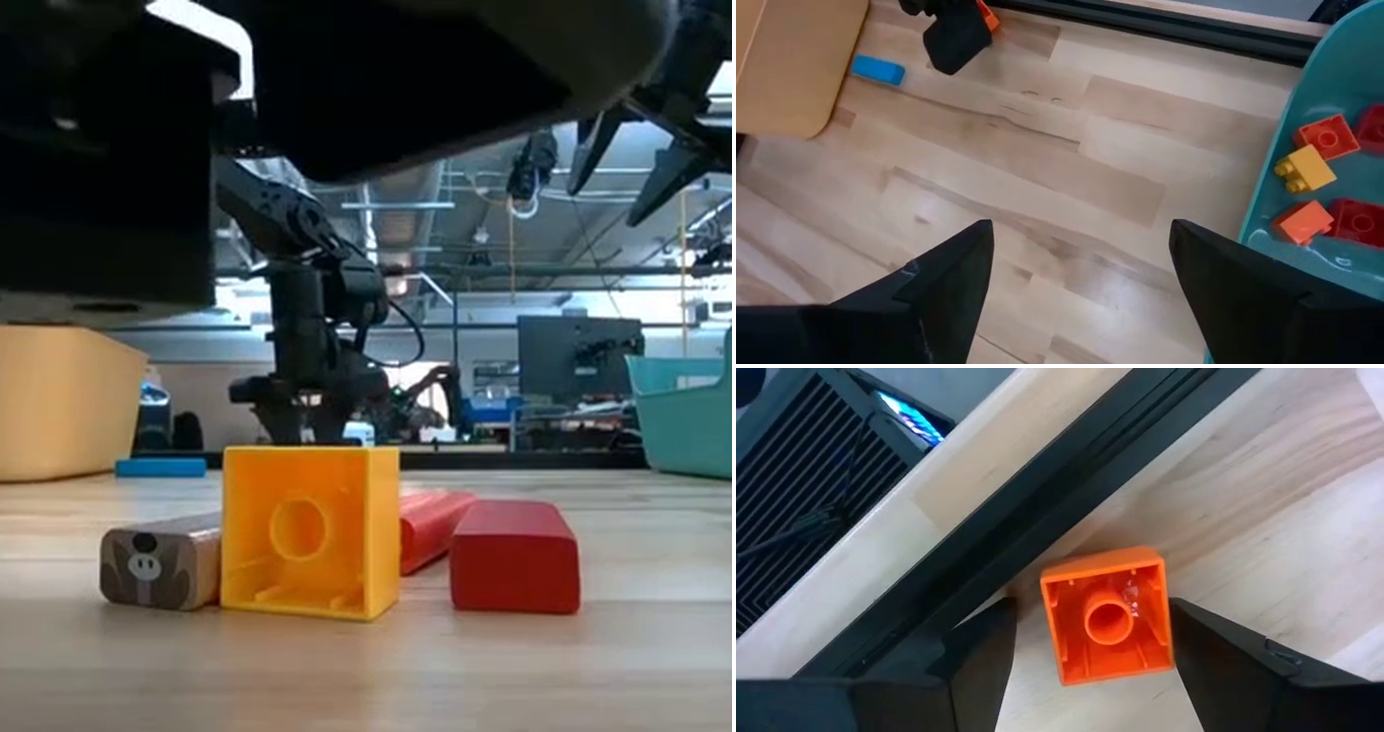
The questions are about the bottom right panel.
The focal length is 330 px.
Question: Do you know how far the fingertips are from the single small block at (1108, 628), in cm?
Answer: 1.7cm

